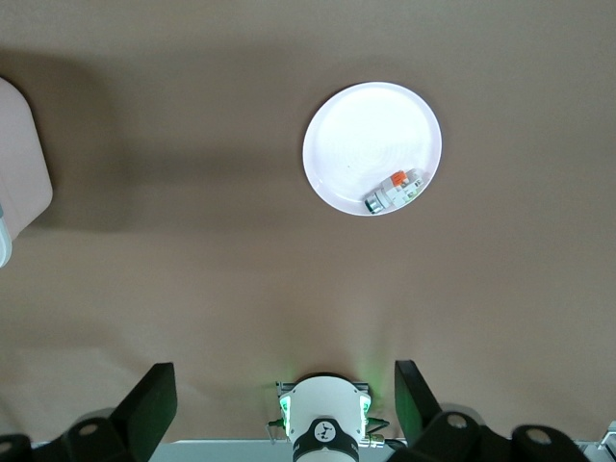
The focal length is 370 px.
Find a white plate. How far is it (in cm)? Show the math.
Position in the image: (375, 130)
Endpoints: (308, 179), (432, 112)
Size in the image = √((432 - 308)² + (179 - 112)²) = 141 px
Actual size ≈ 18.4 cm
Distance from the camera = focal length · actual size / size in the image = 370 · 18.4 / 141 = 48.3 cm
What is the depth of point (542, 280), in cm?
62.1
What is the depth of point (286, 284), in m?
0.63
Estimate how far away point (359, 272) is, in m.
0.62
